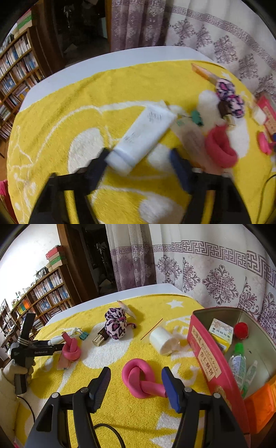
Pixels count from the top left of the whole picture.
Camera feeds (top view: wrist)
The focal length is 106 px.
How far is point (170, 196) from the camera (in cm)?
9.0
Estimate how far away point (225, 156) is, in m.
0.08
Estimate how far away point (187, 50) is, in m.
0.36
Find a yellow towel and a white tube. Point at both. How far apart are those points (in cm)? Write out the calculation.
Yellow towel: at (69, 107), depth ≈ 16.0 cm
White tube: at (146, 131), depth ≈ 12.4 cm
Difference in the image plane ≈ 14.0 cm
Depth difference = 16.0 - 12.4 = 3.6 cm
Straight-line distance = √(difference in the image plane² + depth difference²) = √(14.0² + 3.6²) = 14.5 cm
